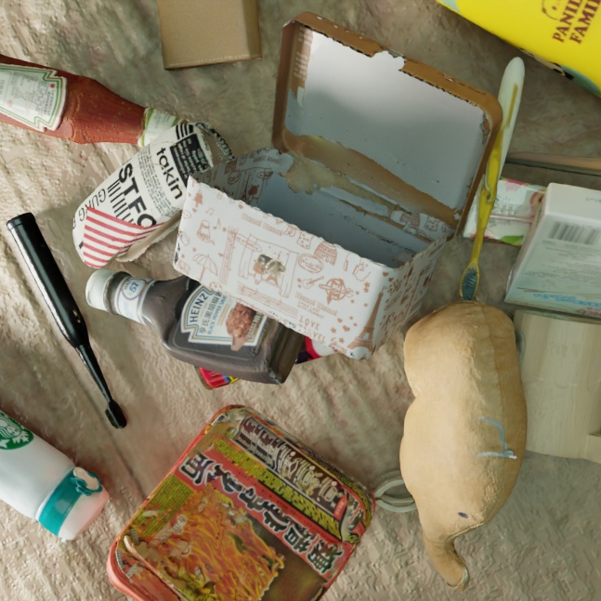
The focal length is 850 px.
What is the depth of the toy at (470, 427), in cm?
65.4
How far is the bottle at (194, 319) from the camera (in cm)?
70.5
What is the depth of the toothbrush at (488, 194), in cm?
64.0
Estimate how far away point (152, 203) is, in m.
0.68
